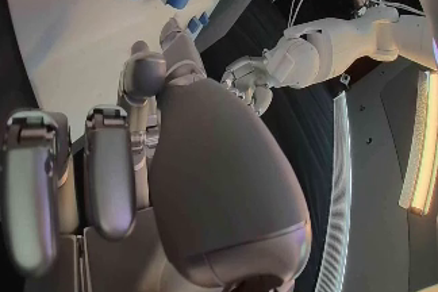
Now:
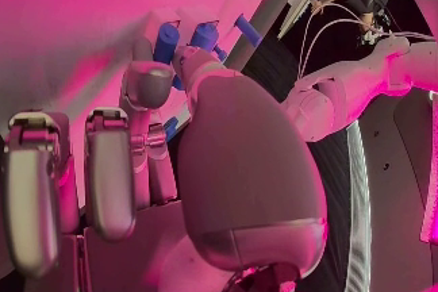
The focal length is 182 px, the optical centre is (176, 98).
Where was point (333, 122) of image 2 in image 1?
[318, 71]
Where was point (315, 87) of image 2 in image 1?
[303, 36]
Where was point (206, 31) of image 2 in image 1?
out of view
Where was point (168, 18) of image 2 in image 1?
out of view
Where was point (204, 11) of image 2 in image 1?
out of view
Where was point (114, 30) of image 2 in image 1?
out of view
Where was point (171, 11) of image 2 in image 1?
out of view
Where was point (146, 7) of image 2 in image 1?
out of view
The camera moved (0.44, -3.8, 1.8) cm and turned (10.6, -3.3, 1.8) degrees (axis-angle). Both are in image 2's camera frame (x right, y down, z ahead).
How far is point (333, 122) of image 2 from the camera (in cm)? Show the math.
Same point in image 1: (318, 71)
Lens distortion: too large to triangulate
Depth by eye ≈ 28.1 cm
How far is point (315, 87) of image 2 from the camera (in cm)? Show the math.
Same point in image 1: (303, 36)
Lens distortion: too large to triangulate
Depth by eye ≈ 30.5 cm
